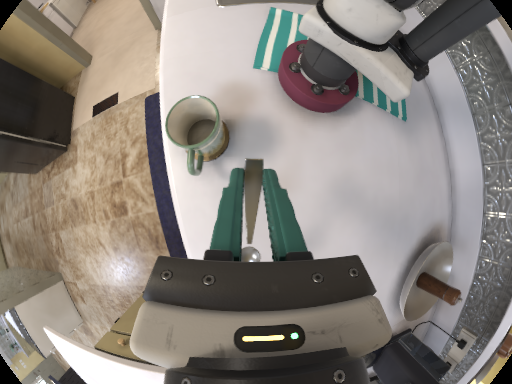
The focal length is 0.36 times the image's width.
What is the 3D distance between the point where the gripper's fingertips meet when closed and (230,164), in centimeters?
17.3

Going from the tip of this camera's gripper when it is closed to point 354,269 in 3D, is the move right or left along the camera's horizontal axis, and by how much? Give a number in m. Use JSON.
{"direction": "right", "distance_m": 0.040}

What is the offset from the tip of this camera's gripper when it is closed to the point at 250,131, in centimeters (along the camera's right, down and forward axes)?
(-0.8, -10.0, 16.3)

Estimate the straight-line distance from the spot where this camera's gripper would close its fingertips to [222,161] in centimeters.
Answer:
17.8

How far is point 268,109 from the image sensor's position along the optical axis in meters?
0.331

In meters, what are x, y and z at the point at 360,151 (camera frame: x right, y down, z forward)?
(0.226, -0.088, 0.344)

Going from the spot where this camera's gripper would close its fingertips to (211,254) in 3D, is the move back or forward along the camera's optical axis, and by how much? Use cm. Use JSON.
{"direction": "back", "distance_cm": 9.5}

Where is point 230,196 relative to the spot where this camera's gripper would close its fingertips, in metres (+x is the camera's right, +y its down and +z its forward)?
(-0.014, 0.017, -0.049)

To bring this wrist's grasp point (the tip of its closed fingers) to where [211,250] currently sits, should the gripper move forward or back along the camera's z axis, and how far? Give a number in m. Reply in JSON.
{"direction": "back", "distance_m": 0.093}

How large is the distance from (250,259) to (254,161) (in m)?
0.132

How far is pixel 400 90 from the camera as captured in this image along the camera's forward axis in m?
0.163

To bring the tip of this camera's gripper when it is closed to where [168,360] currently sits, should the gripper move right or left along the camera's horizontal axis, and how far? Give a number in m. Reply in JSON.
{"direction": "left", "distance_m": 0.020}

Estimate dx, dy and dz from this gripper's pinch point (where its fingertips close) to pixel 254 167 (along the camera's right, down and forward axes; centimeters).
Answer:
(0.1, -0.7, -0.8)

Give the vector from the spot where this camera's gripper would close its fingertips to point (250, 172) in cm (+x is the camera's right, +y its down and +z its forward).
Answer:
(-0.2, -0.3, -0.5)

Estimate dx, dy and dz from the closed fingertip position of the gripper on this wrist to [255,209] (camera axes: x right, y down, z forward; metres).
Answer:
(0.002, 0.032, 0.016)

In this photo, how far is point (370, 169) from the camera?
0.346 metres

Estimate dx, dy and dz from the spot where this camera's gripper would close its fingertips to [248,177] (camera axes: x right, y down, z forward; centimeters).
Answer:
(-0.4, 0.1, -0.3)

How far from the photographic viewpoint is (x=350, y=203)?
13.62 inches
